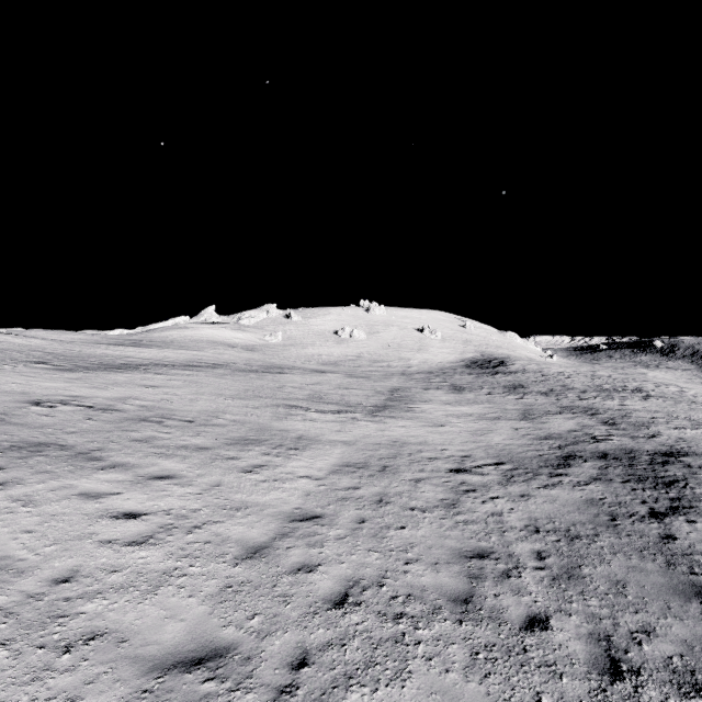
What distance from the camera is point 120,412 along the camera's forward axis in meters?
14.4

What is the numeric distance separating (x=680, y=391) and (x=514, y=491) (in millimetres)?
43888

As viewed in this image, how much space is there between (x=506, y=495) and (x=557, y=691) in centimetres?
696

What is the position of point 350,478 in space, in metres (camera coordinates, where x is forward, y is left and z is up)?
(11.54, 0.02, -4.20)

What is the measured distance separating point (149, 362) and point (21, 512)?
24.6m

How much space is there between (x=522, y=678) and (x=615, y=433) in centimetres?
2000

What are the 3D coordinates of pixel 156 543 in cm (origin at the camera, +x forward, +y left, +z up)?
(700, 388, -384)

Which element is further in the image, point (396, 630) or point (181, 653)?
point (396, 630)

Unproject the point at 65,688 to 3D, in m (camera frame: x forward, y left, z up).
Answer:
(4.18, 3.40, -4.01)

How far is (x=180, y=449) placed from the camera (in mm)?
11820

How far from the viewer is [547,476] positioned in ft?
43.0

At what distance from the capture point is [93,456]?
10.2 m

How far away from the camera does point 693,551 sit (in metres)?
8.33

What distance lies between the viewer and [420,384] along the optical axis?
1578 inches

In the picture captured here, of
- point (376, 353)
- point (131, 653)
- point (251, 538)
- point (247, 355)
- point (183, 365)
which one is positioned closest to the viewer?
point (131, 653)

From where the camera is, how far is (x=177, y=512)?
816 centimetres

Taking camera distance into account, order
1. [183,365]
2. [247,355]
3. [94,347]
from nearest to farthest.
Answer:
[183,365] < [94,347] < [247,355]

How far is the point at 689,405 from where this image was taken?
30.7 metres

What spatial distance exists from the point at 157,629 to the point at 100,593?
1.26 m

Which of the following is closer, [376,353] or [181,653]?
[181,653]

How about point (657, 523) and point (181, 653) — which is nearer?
point (181, 653)

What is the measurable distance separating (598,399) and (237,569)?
116ft

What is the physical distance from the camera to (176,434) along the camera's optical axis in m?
13.0
